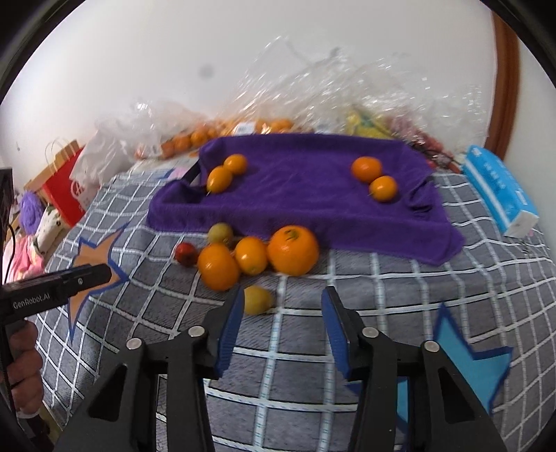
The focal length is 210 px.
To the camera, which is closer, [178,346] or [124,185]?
[178,346]

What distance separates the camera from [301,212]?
19.2 centimetres

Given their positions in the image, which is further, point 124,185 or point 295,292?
point 124,185

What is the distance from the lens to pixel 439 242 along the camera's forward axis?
16.8 cm

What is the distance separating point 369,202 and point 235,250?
16.3 cm

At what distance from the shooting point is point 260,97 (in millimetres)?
368

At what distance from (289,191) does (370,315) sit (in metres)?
0.178

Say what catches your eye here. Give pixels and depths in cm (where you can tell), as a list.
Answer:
- red fruit (186, 253): 19.9 cm
- purple towel (305, 195): 26.2 cm
- blue tissue pack (500, 192)

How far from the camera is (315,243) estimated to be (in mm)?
179

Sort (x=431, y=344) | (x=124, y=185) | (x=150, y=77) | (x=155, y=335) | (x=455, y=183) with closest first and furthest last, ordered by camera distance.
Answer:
(x=431, y=344) < (x=155, y=335) < (x=455, y=183) < (x=124, y=185) < (x=150, y=77)

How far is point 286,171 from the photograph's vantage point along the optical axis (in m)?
0.304

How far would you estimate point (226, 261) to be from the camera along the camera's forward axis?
17.0 cm

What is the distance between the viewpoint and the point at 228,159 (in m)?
0.293

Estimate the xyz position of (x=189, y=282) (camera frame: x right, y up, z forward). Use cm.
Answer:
(-9.0, -4.4, 19.2)

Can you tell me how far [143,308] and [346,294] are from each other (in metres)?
0.189

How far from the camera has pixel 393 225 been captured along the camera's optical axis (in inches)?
6.95

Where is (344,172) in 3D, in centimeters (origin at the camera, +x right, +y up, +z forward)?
(8.9, 9.2, 28.9)

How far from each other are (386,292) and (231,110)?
17.23 inches
